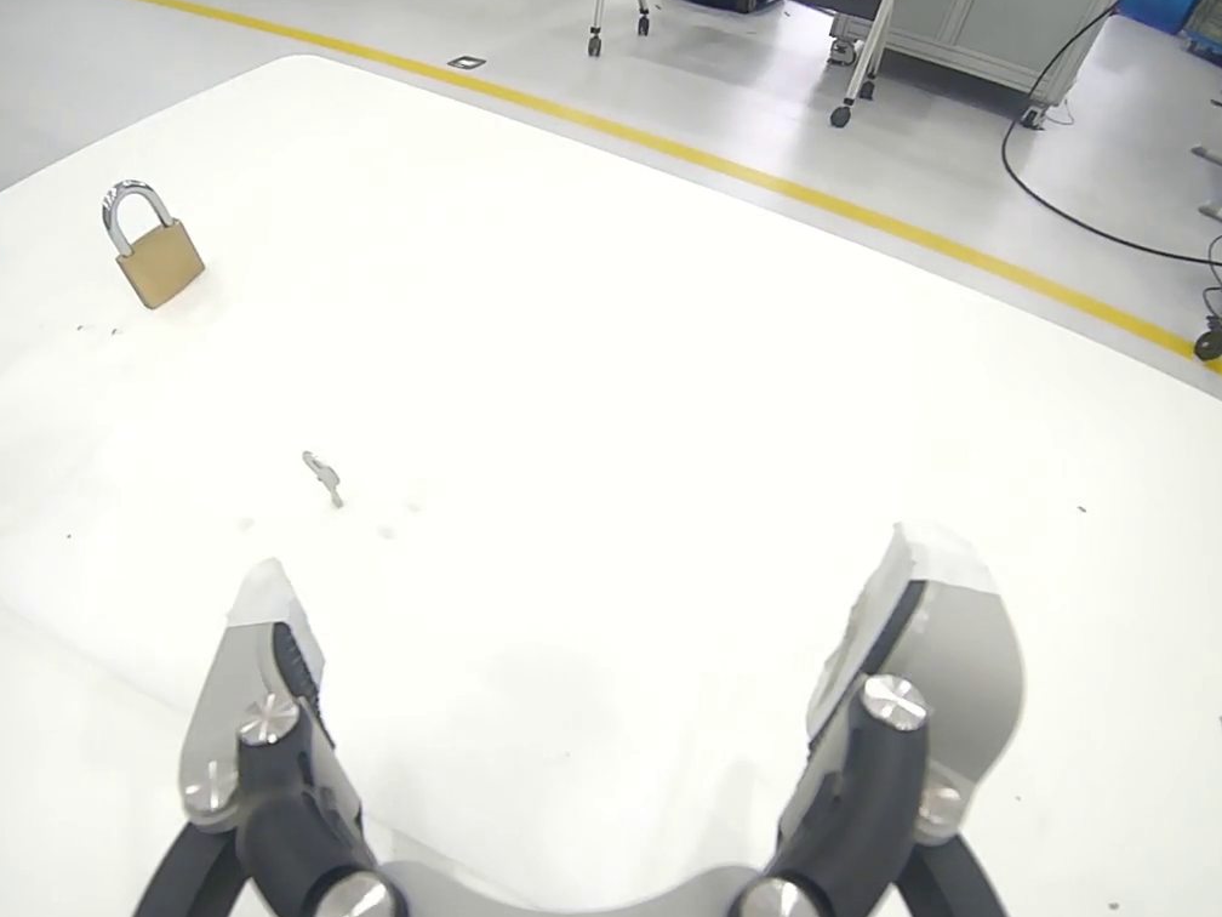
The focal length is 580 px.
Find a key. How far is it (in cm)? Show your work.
Location: (324, 476)
Opposite edges: (309, 450), (343, 502)
Size in pixels = √((343 - 309)² + (502 - 450)²) = 62 px
True size ≈ 2.8 cm
Distance = focal length · true size / size in pixels = 580 · 2.8 / 62 = 26.2 cm
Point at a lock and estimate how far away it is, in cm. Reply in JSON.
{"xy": [155, 245], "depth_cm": 32.2}
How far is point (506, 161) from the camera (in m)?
0.438
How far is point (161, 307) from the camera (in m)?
0.343
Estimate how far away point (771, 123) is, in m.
2.043
